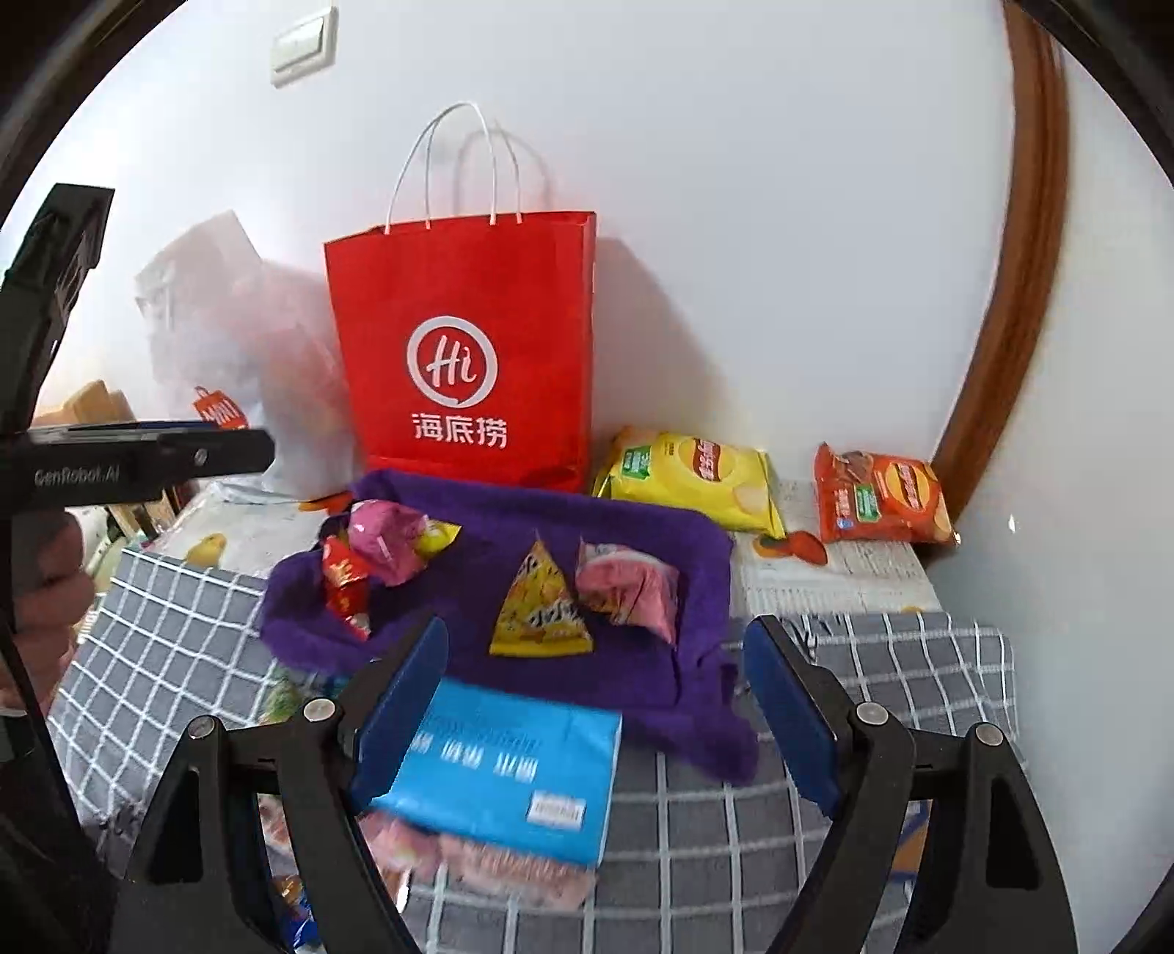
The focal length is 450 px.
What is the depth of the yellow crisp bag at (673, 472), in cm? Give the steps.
Physical size ≈ 17.6 cm
Opposite edges: (607, 455), (775, 498)
Size in the image = √((775 - 607)² + (498 - 455)²) = 173 px
Distance = focal length × physical size / size in the image = 450 × 17.6 / 173 = 45.8 cm
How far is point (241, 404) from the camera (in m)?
0.33
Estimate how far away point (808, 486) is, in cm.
50.8
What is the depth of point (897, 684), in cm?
28.5
